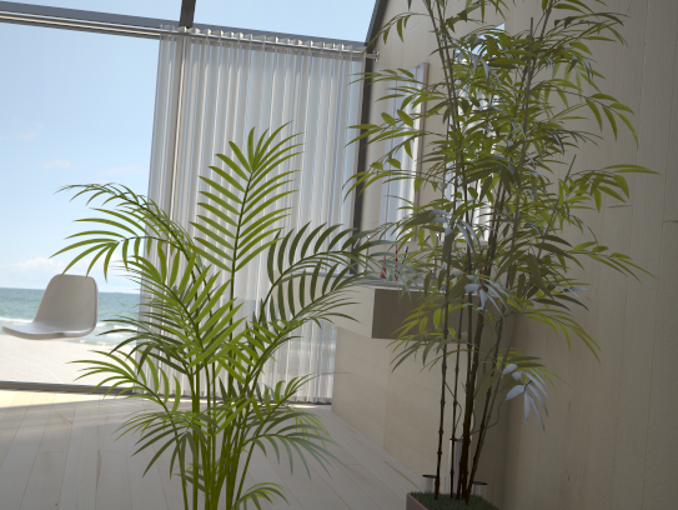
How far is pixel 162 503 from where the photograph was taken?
3730 mm

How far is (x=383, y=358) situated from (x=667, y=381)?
243 centimetres

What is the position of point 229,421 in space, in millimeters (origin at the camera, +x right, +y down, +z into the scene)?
(-258, 391, 2589)

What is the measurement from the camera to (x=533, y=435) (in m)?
3.77

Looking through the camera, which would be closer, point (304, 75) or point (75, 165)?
point (304, 75)

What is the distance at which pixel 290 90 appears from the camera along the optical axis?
20.8 ft

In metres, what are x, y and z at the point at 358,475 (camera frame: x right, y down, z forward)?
(0.08, 0.89, 4.48)

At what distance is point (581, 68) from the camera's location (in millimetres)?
2932

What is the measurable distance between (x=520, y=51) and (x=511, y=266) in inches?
20.8

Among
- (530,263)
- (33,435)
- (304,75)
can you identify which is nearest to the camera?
(530,263)

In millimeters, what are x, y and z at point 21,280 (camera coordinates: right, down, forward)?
(-4632, 373, 16043)

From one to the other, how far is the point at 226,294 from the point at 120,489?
2486 millimetres

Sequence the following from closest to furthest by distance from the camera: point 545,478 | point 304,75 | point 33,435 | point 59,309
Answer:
point 545,478 < point 33,435 < point 59,309 < point 304,75

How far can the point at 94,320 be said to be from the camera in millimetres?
5801

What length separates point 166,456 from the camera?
4.55m

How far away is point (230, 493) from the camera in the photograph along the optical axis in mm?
2644

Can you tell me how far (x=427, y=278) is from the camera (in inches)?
110

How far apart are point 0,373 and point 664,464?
47.1ft

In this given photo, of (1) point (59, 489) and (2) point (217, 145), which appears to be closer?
(1) point (59, 489)

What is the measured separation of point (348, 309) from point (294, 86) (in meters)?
2.39

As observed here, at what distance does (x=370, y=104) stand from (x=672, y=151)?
367 centimetres

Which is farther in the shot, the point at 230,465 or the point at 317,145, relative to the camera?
the point at 317,145

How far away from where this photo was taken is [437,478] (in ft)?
9.28
